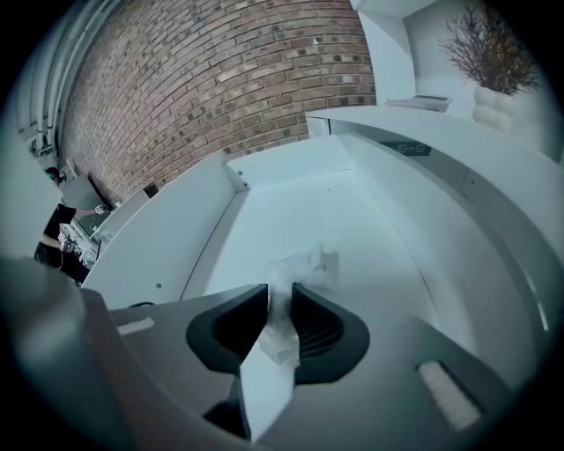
Question: What's the range from the camera to the open white drawer seen at <291, 207> (cm)? Just the number.
Answer: 22.9

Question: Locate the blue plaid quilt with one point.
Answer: no blue plaid quilt in view

